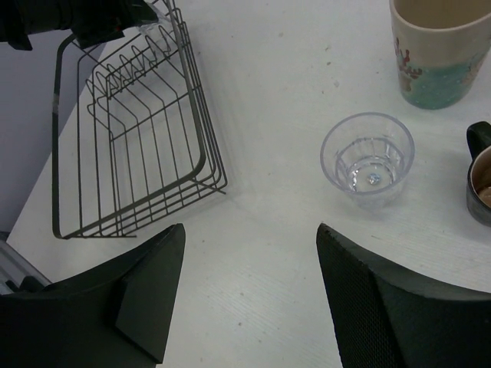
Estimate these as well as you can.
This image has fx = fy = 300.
- Describe the cup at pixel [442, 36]'s position with the gripper's fingertips as the reference point: three values x, y, z in centimetres, camera axes x right, y up, z backward.
= (15.4, 14.0, -8.9)
- Please provide the x, y, z coordinates, in centimetres, of the dark mug in a frame centered at the closed fingertips of the gripper and aligned with the camera (x right, y up, z backward).
= (20.9, 7.1, -12.2)
